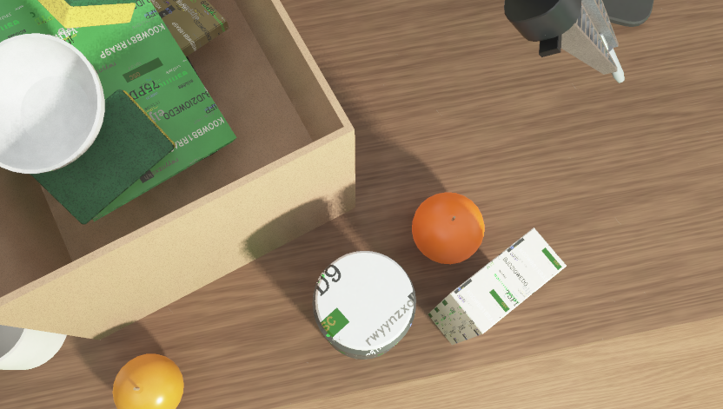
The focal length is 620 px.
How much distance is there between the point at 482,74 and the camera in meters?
0.726

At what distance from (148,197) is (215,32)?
194mm

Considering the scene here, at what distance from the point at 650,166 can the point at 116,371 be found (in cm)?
61.6

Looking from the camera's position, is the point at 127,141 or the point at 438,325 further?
the point at 438,325

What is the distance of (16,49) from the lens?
523 mm

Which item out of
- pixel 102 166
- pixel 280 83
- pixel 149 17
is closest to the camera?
pixel 102 166

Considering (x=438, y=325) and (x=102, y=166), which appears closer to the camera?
(x=102, y=166)

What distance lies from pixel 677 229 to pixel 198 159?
20.33 inches

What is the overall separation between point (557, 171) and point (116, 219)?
48.9 cm

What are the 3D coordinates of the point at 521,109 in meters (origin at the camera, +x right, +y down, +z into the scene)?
(0.185, -0.109, 0.714)

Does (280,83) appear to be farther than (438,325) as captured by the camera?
Yes

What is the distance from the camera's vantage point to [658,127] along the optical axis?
709 millimetres

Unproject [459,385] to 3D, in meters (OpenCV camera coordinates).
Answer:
(0.222, 0.411, 1.408)

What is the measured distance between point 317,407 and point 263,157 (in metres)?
0.866

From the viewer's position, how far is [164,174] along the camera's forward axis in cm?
60.5

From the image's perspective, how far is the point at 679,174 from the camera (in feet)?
2.275

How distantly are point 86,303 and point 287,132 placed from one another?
0.287m

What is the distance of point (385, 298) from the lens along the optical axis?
0.511 metres

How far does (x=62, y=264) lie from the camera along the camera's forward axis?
62.7 centimetres

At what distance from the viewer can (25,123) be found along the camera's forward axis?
21.50 inches

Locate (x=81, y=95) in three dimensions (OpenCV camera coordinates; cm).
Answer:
(-24.6, -9.6, 54.5)

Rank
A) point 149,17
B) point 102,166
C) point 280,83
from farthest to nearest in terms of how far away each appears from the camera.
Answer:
point 280,83
point 149,17
point 102,166

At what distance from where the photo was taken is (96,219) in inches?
23.50
